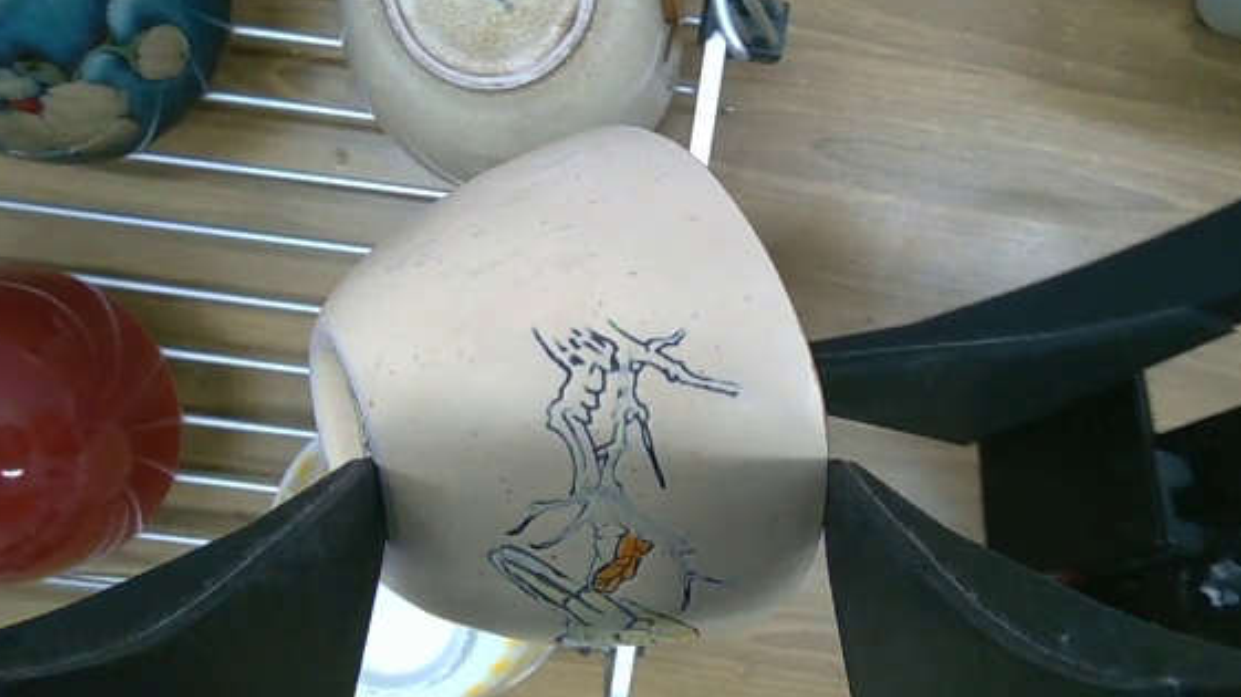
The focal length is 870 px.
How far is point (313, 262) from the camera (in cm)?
35.5
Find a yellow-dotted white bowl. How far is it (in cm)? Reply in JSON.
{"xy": [428, 662], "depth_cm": 28.2}
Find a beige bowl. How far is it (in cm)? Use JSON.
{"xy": [512, 7], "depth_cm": 24.1}
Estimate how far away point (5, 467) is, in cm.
26.4
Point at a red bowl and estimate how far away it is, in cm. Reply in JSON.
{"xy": [54, 401], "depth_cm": 27.6}
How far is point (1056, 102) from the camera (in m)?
0.352
